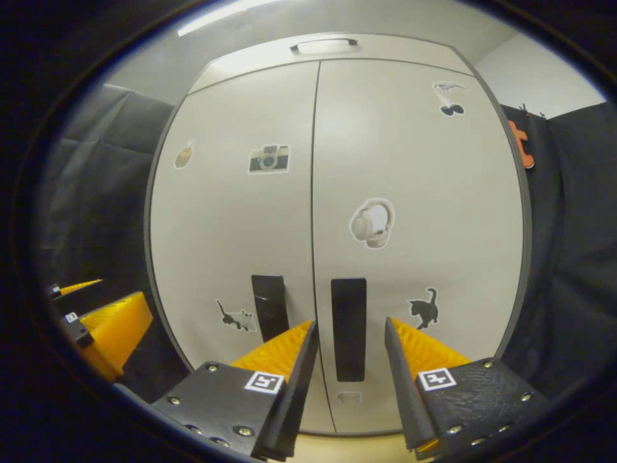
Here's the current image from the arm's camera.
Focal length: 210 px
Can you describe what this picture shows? A wide-angle view shows gripper fingers in front of a pale two-door cabinet decorated with stickers, with dark fabric hanging on both sides.
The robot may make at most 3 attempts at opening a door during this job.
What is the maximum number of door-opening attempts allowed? At most 3 attempts are allowed.
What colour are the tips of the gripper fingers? Yellow-orange
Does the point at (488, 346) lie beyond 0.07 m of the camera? yep
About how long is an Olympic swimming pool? An Olympic swimming pool is 50 metres long.
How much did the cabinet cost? I can't tell the cabinet's price from a photo.
